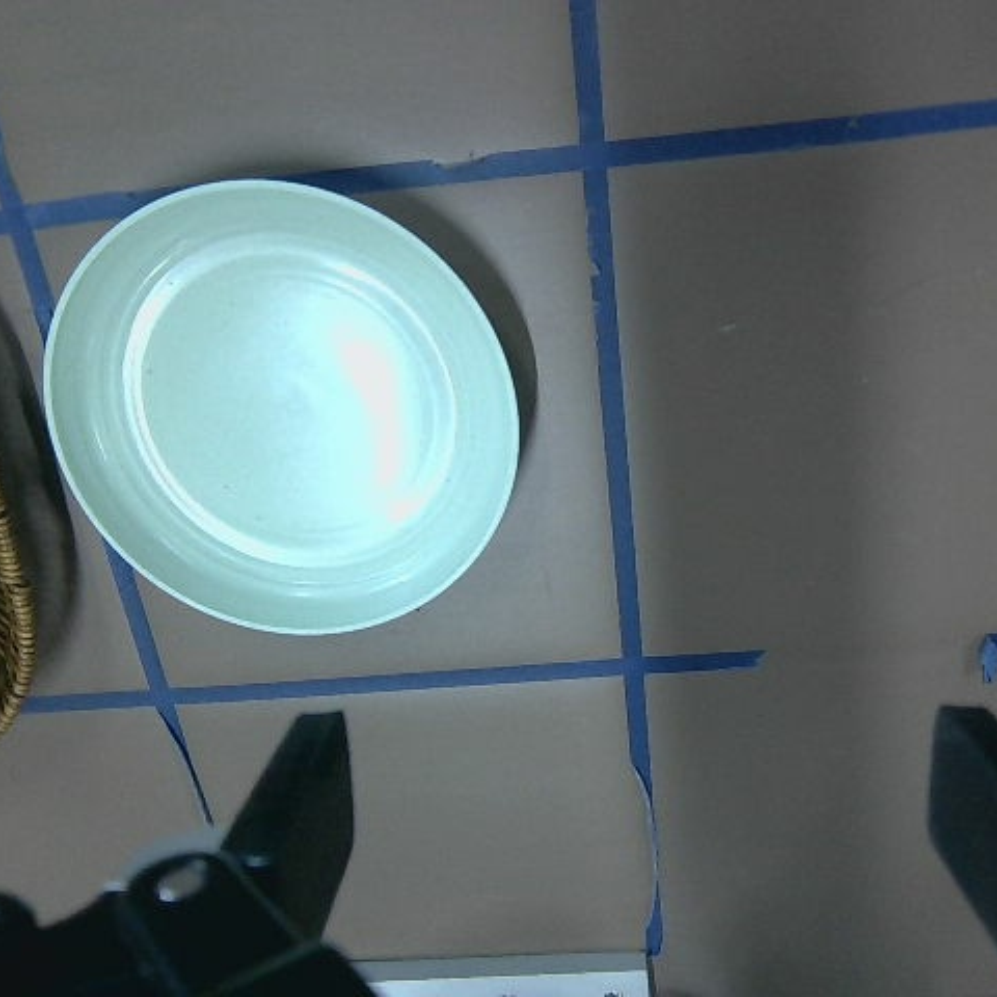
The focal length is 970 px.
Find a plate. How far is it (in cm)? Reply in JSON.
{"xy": [283, 395], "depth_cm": 41.4}
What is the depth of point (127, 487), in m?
0.424
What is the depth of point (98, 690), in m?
0.487
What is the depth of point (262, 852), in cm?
10.8
